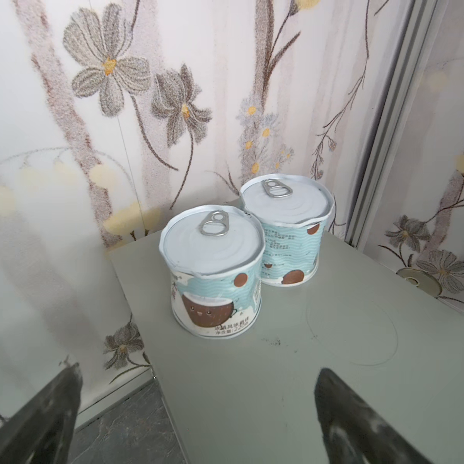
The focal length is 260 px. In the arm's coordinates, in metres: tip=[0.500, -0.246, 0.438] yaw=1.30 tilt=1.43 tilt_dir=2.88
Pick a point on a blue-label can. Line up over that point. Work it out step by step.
Blue-label can: pixel (290, 202)
Spot straight below the gripper: (207, 459)
Offset right in the image ≈ 0.078 m
Offset up in the image ≈ 0.136 m
Image right, in the arm's axes = (cos(yaw), sin(yaw)) = (cos(1.30), sin(1.30)) = (0.267, 0.964)
Image up, in the arm's axes = (-sin(yaw), cos(yaw)) = (-0.964, 0.267)
Move = offset right * image right + offset up * image up = 0.078 * (0.267, 0.964) + 0.136 * (-0.964, 0.267) = (-0.110, 0.112) m
Target = tip + move = (0.500, -0.246) + (-0.110, 0.112) = (0.390, -0.134) m
Length of the move = sqrt((-0.110)^2 + 0.112^2) = 0.157 m
Already lined up (within 0.02 m)? 0.157 >= 0.02, so no
